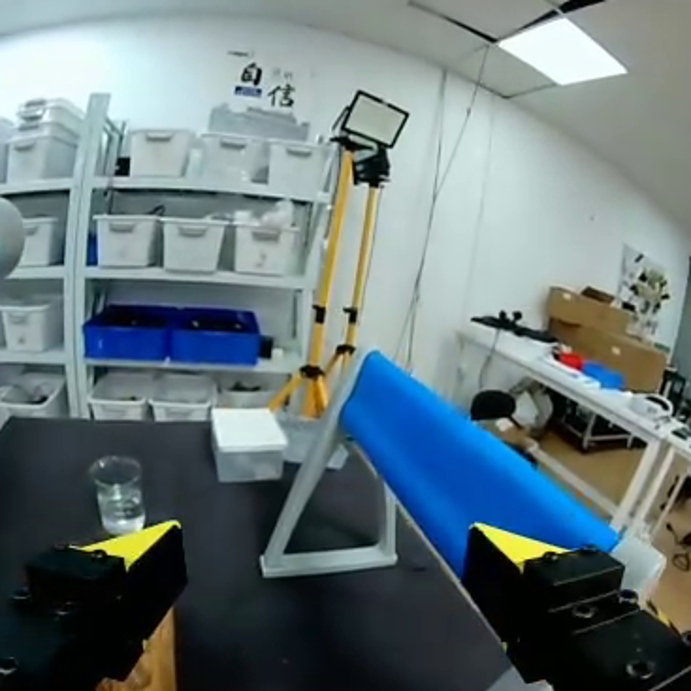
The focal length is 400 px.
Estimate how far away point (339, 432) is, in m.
0.369
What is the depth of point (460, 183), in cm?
241.7
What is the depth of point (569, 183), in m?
2.660
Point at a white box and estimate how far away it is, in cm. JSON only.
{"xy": [251, 445], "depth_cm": 57.1}
